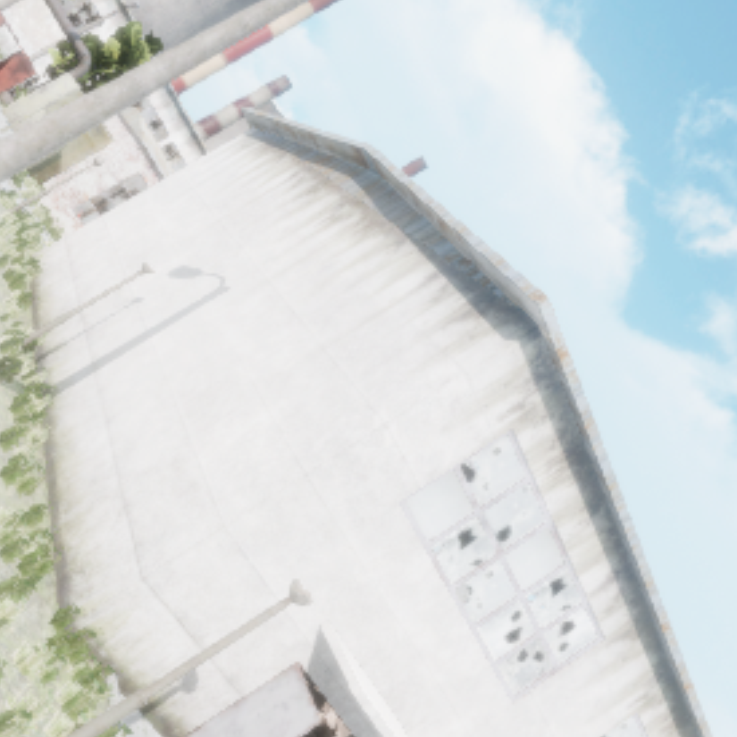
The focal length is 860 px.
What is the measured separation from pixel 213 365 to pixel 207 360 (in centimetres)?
30

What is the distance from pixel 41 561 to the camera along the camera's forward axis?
38.9 ft

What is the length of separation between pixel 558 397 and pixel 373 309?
3536 mm

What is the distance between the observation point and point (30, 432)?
15289 mm

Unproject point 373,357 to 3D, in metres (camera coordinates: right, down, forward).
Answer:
(0.06, -0.22, 13.81)

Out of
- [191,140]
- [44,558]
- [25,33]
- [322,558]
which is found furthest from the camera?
[191,140]

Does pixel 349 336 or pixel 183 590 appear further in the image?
pixel 349 336

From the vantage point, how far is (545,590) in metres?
30.9

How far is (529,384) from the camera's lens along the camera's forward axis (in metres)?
13.1

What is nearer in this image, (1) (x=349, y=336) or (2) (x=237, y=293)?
(1) (x=349, y=336)

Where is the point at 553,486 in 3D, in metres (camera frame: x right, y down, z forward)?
(2.98, 1.87, 14.25)

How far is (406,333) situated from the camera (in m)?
14.0

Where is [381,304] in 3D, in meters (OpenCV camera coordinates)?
(0.21, -1.17, 14.98)

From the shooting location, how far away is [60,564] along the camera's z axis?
13.0 m

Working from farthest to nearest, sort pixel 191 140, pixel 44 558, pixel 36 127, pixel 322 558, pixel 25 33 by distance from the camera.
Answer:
pixel 191 140 → pixel 25 33 → pixel 322 558 → pixel 44 558 → pixel 36 127

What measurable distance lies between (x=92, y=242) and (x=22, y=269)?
2.32 metres

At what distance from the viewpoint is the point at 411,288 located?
14987 millimetres

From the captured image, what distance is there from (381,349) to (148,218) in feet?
40.4

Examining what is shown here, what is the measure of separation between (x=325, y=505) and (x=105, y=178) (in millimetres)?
26116

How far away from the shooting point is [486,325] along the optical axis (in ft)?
43.4

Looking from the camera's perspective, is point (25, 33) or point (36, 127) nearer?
point (36, 127)

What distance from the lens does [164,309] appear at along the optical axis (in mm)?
18504

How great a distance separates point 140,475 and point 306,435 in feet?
9.96
